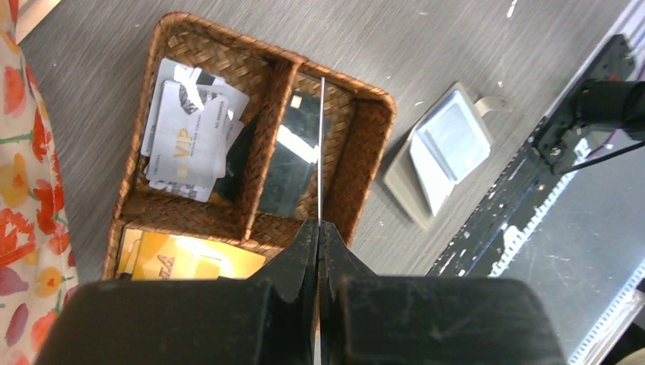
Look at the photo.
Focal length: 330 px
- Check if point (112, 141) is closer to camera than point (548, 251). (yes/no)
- yes
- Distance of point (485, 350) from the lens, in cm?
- about 3 cm
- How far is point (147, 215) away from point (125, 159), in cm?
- about 7 cm
